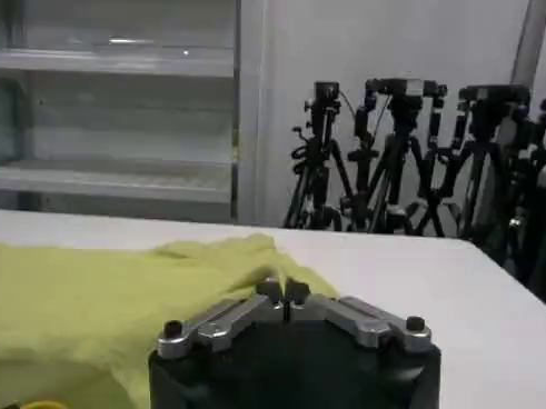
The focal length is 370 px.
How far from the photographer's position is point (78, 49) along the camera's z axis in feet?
4.612

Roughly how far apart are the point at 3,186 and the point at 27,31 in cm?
65.7

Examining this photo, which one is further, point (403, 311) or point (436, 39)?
point (436, 39)

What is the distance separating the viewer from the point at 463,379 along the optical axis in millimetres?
316

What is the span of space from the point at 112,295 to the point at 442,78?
5.143 feet

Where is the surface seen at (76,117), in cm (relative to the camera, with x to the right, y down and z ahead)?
(-77.1, -34.1, 144.1)

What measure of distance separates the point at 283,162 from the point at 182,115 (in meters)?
0.452

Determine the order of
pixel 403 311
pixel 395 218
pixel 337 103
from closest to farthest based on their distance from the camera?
pixel 403 311
pixel 337 103
pixel 395 218

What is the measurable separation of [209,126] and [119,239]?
3.006 ft

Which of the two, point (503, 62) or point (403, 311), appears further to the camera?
point (503, 62)

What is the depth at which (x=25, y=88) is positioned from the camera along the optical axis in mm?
1421

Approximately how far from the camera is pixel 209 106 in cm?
140.3

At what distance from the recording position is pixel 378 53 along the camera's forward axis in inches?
59.60

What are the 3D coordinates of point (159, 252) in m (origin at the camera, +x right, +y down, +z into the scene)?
(-0.149, 0.064, 0.484)

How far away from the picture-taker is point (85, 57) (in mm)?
1065

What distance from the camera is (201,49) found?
138.6cm

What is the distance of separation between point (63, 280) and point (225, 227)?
0.283 metres

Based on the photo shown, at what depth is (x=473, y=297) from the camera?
0.453 m

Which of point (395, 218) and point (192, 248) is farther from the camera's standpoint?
point (395, 218)

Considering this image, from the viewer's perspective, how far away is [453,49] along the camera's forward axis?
1.504 meters

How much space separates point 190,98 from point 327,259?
1057 mm

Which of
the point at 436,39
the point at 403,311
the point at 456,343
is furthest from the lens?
the point at 436,39

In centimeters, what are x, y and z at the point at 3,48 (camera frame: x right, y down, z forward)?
(-98.9, -57.3, 135.1)
